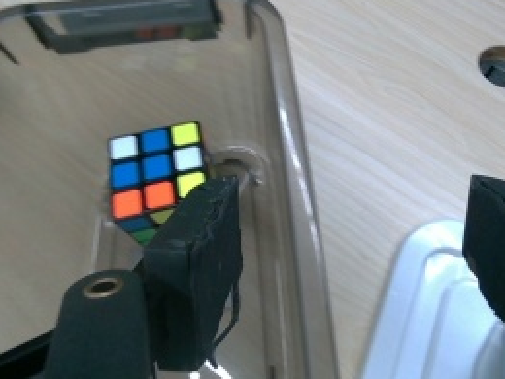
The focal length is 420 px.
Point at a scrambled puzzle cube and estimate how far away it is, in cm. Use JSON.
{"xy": [158, 156], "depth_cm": 24.9}
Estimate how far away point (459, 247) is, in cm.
28.4
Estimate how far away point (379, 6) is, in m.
0.400
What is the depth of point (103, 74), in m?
0.255
